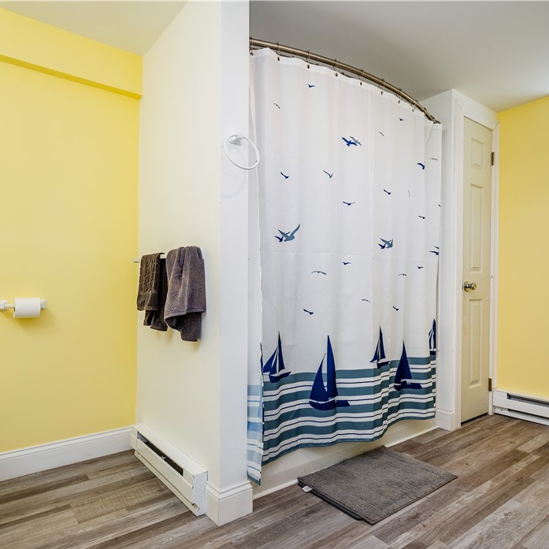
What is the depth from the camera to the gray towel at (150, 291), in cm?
185.5
